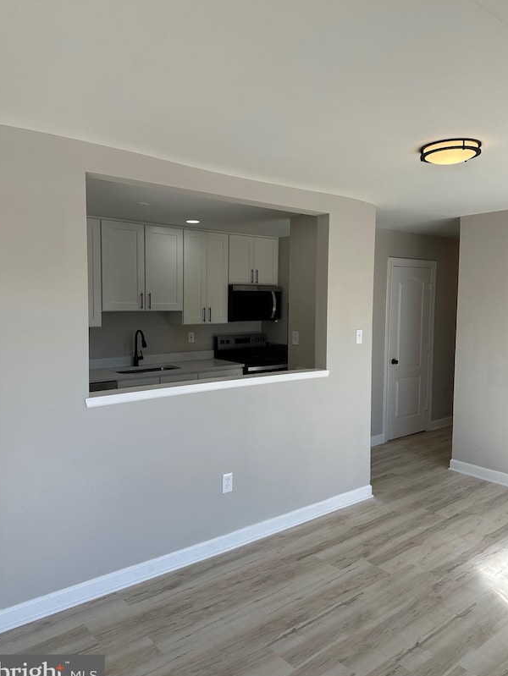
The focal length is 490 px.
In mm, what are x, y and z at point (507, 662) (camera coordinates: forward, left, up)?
(2150, -1110, -1419)

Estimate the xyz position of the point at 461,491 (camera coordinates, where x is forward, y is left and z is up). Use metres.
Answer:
(4.12, -1.75, -1.29)

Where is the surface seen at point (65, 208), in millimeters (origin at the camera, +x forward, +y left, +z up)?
(2376, 914, 629)

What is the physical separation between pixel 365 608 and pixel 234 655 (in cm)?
74

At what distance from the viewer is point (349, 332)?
376 centimetres

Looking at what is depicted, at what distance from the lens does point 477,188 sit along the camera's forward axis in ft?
10.7

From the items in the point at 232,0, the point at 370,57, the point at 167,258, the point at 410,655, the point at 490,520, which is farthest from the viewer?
the point at 167,258

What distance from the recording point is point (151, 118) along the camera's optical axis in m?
2.06

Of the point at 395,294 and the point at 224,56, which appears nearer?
the point at 224,56

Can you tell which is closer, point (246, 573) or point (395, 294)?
point (246, 573)

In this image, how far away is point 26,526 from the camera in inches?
92.7

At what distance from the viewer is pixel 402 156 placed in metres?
2.55

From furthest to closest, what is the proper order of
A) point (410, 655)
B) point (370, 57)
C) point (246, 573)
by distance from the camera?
1. point (246, 573)
2. point (410, 655)
3. point (370, 57)

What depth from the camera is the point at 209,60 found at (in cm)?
156

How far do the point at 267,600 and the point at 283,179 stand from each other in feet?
8.02

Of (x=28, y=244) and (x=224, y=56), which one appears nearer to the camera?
(x=224, y=56)

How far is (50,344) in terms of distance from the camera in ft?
7.77

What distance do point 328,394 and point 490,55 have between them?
8.28 ft

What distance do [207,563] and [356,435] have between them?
155cm

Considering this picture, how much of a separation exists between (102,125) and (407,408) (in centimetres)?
461

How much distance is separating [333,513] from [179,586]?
1.39 metres

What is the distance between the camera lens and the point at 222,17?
1323 mm

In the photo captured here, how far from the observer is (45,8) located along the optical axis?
1.29 metres
